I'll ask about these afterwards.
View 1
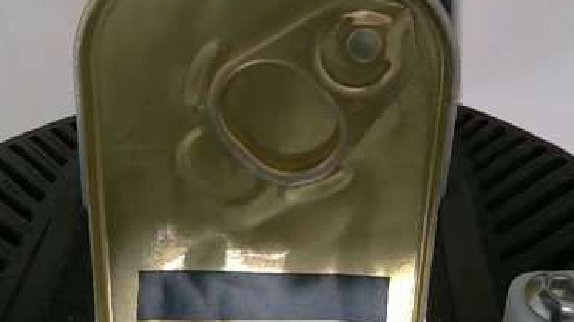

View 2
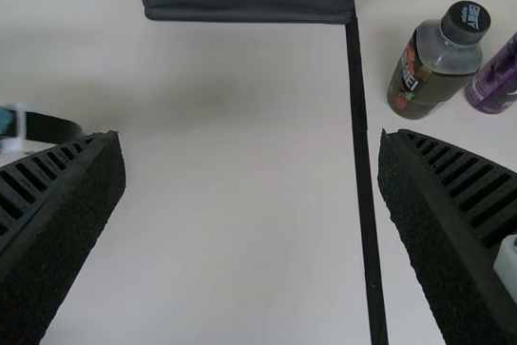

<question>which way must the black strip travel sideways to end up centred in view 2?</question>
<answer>Left</answer>
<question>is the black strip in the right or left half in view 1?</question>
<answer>Left</answer>
